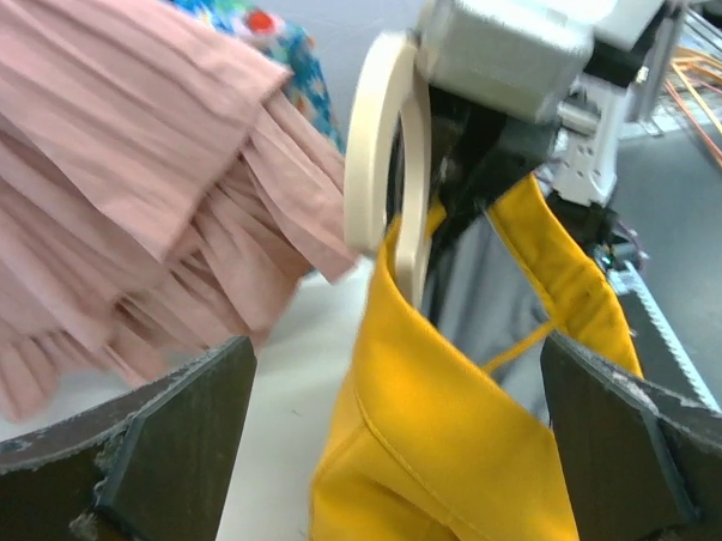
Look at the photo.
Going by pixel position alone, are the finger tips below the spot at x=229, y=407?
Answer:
No.
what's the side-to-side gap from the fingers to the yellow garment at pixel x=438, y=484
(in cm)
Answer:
Right: 1.2 centimeters.
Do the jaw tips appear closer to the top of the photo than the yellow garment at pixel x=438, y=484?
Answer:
Yes.
